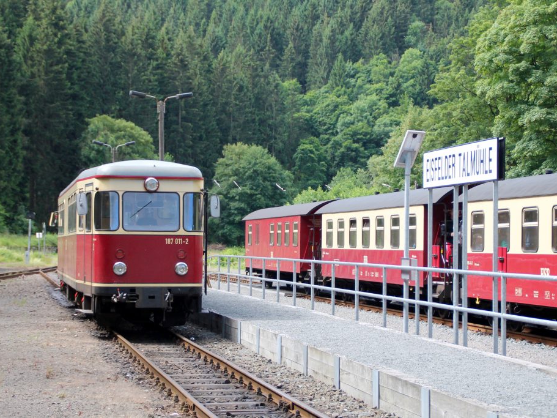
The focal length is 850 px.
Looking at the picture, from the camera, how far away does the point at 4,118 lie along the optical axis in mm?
72701

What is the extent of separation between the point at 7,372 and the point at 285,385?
12.3 feet

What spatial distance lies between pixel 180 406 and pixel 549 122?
27768mm

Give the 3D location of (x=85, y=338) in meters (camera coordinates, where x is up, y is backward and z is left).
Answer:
(-2.32, -15.27, 3.45)

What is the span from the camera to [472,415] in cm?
705

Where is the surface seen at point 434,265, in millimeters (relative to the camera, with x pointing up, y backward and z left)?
(-1305, -19754, -3618)

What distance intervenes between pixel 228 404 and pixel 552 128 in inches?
1104

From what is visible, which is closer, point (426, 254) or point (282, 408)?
point (282, 408)

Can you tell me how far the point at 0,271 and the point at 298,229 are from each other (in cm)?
1659

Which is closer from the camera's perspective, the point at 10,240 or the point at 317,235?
the point at 317,235

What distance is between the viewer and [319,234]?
30933 mm

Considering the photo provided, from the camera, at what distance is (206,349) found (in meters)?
13.9

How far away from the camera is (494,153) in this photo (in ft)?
40.2

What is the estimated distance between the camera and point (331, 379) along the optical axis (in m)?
10.1

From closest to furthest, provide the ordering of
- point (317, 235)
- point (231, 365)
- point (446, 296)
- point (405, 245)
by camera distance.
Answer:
point (231, 365) → point (405, 245) → point (446, 296) → point (317, 235)

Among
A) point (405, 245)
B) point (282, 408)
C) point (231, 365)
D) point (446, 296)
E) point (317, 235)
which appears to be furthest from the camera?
point (317, 235)

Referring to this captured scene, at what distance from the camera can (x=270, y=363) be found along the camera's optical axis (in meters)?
12.2

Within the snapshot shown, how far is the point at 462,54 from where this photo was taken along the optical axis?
49.0 metres

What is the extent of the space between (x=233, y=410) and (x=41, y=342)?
6383 mm

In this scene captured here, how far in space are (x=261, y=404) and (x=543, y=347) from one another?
6024 millimetres

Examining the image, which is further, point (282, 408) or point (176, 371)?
point (176, 371)

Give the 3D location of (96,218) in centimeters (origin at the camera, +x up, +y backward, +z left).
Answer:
(-17, -1550, 330)

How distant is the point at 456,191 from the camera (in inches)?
543
